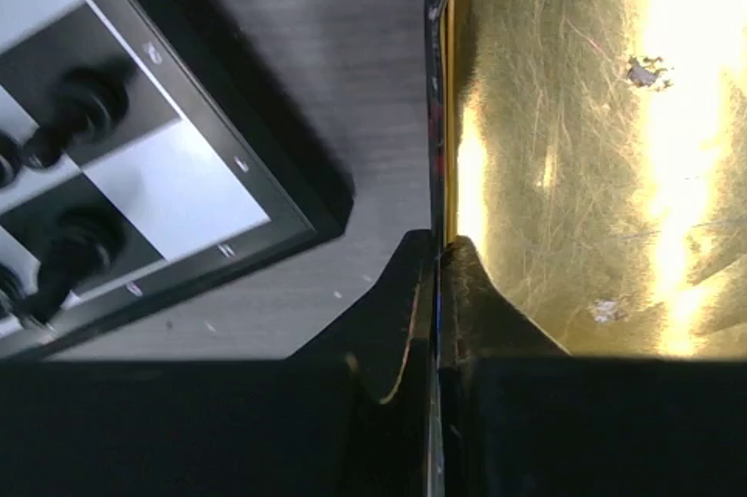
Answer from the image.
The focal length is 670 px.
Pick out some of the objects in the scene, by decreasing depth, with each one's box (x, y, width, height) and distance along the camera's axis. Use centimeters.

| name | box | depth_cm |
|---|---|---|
| black chess piece | [20, 211, 104, 116] | 16.4 |
| black chess piece | [22, 68, 107, 102] | 14.4 |

